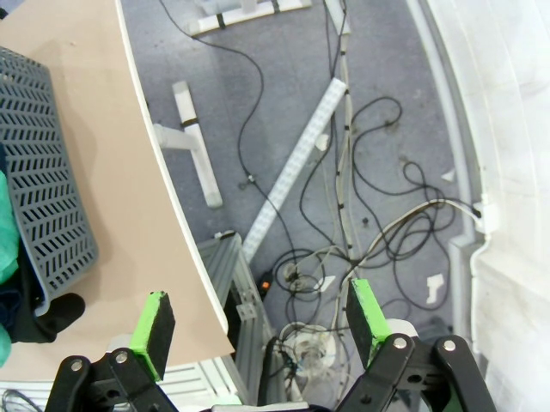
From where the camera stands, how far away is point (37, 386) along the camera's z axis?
1.878ft

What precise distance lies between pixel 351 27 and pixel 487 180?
84.9 cm

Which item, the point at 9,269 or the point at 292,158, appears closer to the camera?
the point at 9,269

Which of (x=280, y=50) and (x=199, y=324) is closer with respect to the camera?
(x=199, y=324)

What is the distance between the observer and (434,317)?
4.416 feet

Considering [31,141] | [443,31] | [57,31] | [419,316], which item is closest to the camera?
[31,141]

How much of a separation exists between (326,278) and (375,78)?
33.77 inches

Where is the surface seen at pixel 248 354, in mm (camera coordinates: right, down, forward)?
(-69, 368, 769)

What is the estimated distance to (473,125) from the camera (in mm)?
1078

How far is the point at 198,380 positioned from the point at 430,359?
58.1 cm

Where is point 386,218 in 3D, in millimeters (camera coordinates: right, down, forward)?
(464, 15, 1251)

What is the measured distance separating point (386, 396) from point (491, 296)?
1.374 metres

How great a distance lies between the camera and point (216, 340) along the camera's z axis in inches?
14.80

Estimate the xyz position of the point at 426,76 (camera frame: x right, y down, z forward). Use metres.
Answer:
(0.646, -0.588, 1.136)

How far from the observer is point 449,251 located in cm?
128.1

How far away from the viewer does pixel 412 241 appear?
1268 mm

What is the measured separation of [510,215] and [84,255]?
1333 millimetres

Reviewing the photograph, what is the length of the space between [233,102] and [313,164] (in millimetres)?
397

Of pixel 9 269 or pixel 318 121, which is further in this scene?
pixel 318 121

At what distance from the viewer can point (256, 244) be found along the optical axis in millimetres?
1259

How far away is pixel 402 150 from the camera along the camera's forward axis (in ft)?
3.934

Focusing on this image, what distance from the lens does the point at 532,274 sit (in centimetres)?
85.8

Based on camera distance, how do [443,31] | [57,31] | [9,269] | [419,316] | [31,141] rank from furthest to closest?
[419,316] → [443,31] → [57,31] → [31,141] → [9,269]
